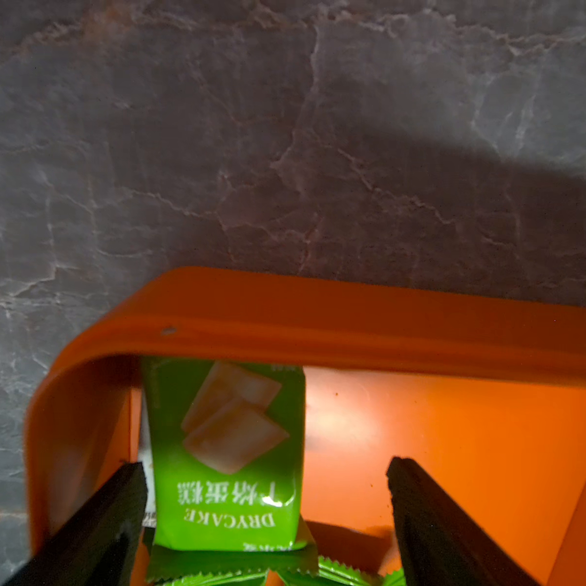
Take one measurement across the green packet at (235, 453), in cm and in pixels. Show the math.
Actual size ≈ 4.3 cm
Edge pixels: (151, 454), (302, 453)
Size in pixels = √((302 - 151)² + (454 - 453)²) = 151 px
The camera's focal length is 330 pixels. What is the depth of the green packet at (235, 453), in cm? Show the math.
Distance = focal length · actual size / size in pixels = 330 · 4.3 / 151 = 9.4 cm
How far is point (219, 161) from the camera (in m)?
0.107
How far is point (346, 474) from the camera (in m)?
0.132
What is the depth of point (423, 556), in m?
0.080
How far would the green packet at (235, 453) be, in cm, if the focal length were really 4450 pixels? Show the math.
Distance = focal length · actual size / size in pixels = 4450 · 4.3 / 151 = 126.7 cm
